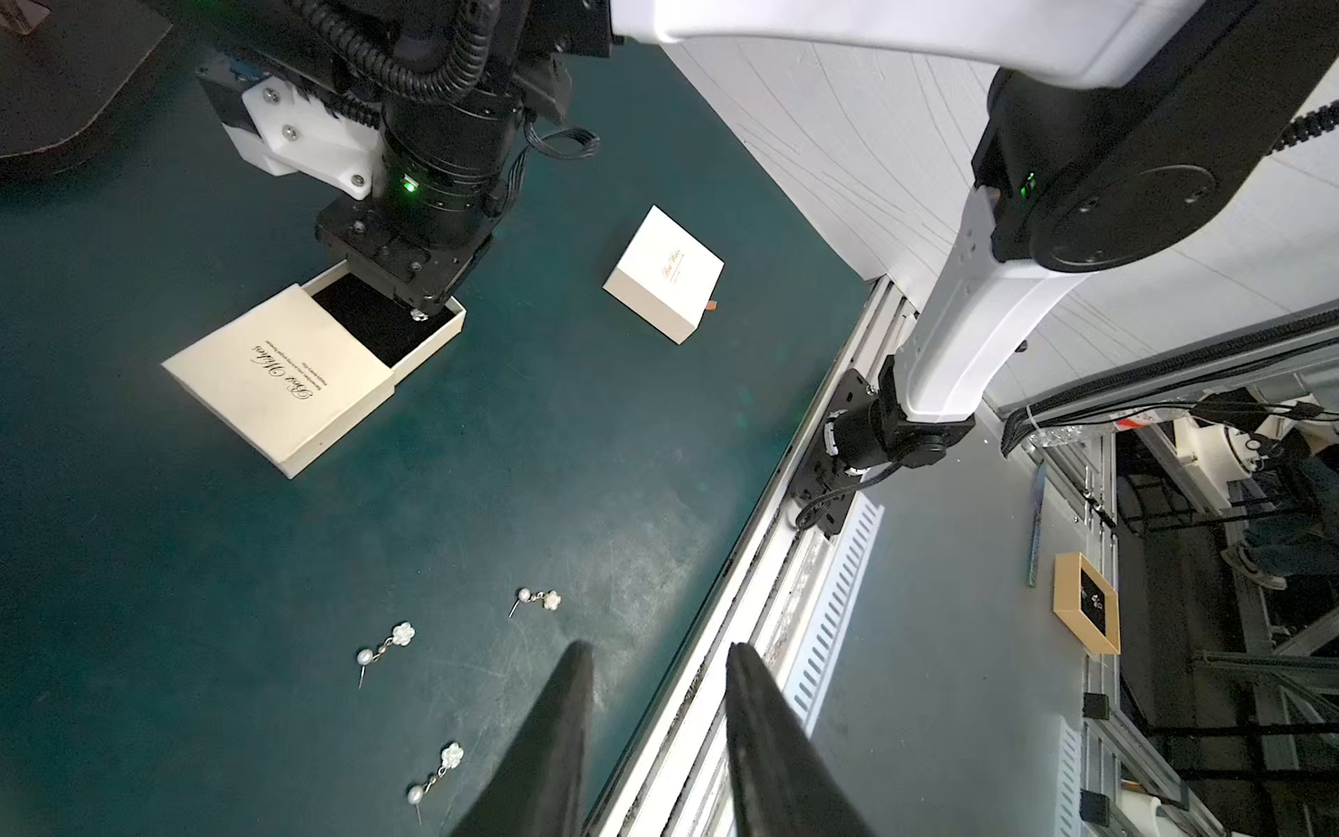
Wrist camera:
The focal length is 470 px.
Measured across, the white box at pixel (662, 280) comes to 9 centimetres.
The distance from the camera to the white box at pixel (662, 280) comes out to 43 centimetres.
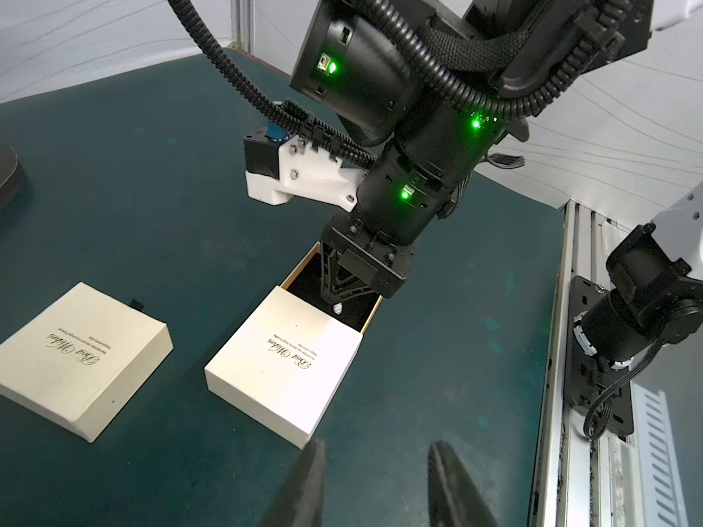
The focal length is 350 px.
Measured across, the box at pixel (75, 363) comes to 8 centimetres.
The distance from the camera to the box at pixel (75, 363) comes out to 24 centimetres.
